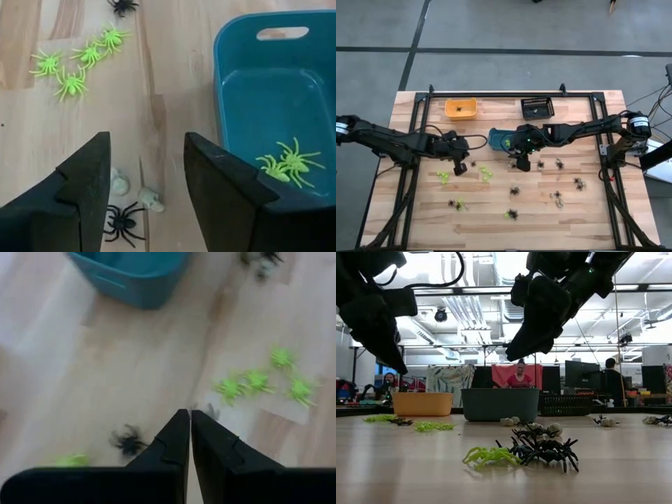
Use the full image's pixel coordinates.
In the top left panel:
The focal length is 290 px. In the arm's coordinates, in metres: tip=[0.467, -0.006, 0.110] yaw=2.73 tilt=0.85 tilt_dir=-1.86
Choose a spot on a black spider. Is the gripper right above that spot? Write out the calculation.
Black spider: at (124, 219)
Going straight down, the gripper lands at: (161, 196)
Error right in the picture ≈ -0.025 m
Error up in the picture ≈ -0.015 m
Picture right, in the arm's axes = (cos(yaw), sin(yaw)) = (cos(2.73), sin(2.73)) = (-0.916, 0.400)
Picture up, in the arm's axes = (-sin(yaw), cos(yaw)) = (-0.400, -0.916)
Move = error right × picture right + error up × picture up = -0.025 × (-0.916, 0.400) + (-0.015) × (-0.400, -0.916) = (0.029, 0.004) m
Target = tip + move = (0.467, -0.006) + (0.029, 0.004) = (0.496, -0.002) m
Length of the move = √(0.029² + 0.004²) = 0.029 m
Lined up (within 0.02 m)? 0.029 ≥ 0.02, so no
